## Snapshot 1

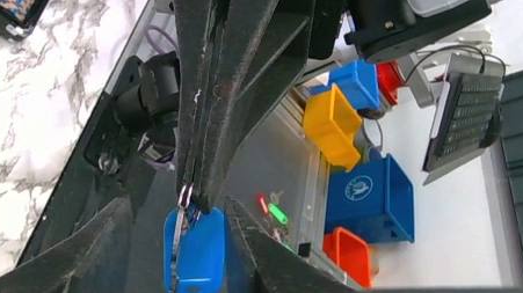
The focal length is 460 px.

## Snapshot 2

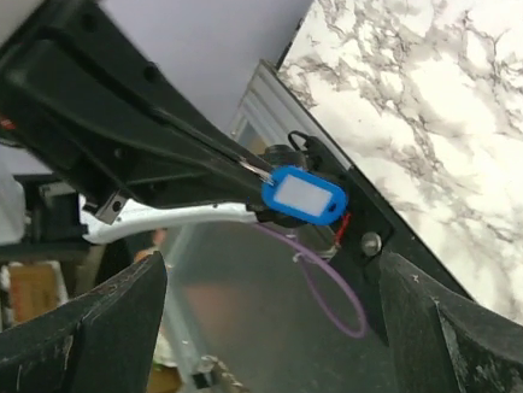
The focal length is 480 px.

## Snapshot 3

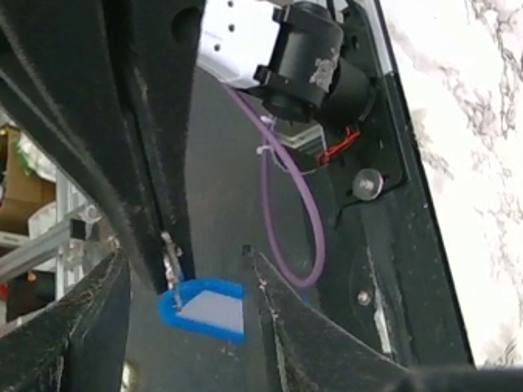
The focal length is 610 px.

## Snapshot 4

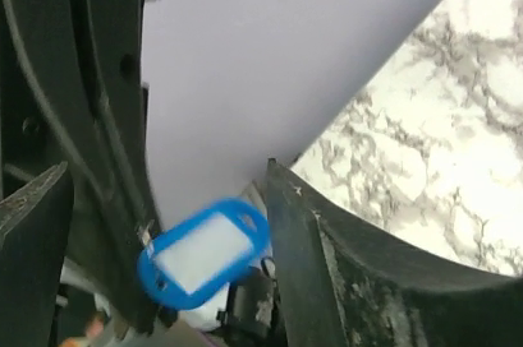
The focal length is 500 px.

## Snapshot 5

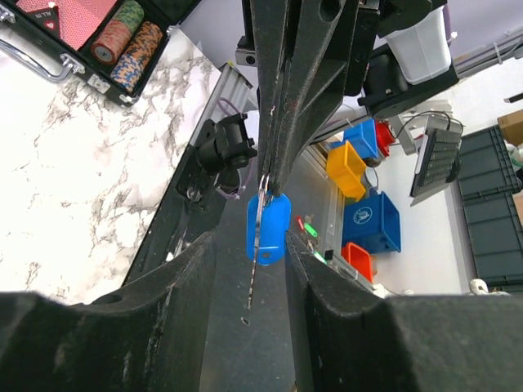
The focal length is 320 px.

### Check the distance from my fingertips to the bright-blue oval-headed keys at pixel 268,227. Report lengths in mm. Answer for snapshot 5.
around 17 millimeters

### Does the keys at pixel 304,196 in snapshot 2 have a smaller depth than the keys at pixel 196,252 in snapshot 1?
no

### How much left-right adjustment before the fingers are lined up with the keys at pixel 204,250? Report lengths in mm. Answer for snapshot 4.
right 10 millimeters

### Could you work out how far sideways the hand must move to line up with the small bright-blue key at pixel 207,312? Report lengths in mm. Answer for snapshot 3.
right 5 millimeters

